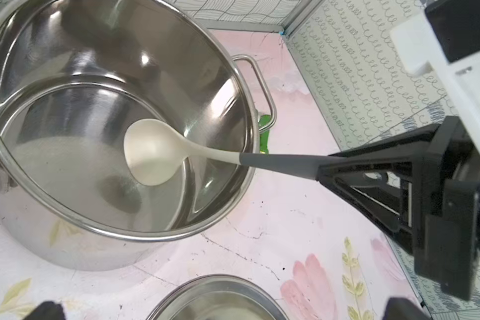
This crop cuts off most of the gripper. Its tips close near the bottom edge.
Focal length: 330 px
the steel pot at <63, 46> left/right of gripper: left
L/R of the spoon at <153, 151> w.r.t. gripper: left
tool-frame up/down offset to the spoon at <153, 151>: down: 11.5 cm
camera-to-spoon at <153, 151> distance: 40.1 cm
